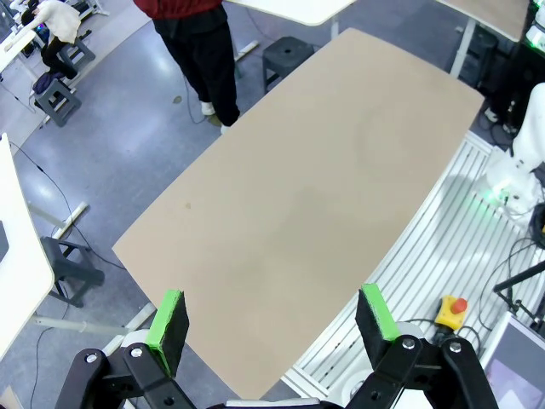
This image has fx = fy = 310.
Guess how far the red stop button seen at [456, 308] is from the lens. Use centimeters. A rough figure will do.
From the lens, the red stop button seen at [456, 308] is about 67 centimetres away.
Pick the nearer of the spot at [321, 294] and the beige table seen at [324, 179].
Between the spot at [321, 294] and the beige table seen at [324, 179], the one closer to the camera is the spot at [321, 294].
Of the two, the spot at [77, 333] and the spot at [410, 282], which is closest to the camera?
Of the two, the spot at [77, 333] and the spot at [410, 282], the one nearest the camera is the spot at [410, 282].
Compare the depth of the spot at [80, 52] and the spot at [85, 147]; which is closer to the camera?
The nearer to the camera, of the spot at [80, 52] and the spot at [85, 147], is the spot at [85, 147].
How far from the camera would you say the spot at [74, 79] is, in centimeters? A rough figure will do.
The camera is separated from the spot at [74, 79] by 282 centimetres.
